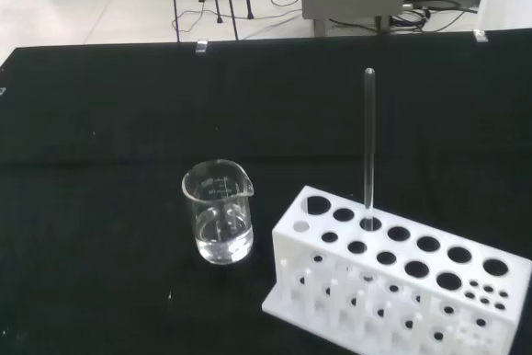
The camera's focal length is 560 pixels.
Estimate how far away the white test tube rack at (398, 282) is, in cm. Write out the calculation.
Physical size ≈ 22.9 cm
Edge pixels: (274, 250), (515, 331)
Size in pixels = sqrt((515 - 274)^2 + (331 - 250)^2) = 254 px
Distance from the camera = focal length * physical size / size in pixels = 560 * 22.9 / 254 = 50.5 cm
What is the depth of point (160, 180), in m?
0.738
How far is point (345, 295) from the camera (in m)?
0.534
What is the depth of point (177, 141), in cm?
80.4
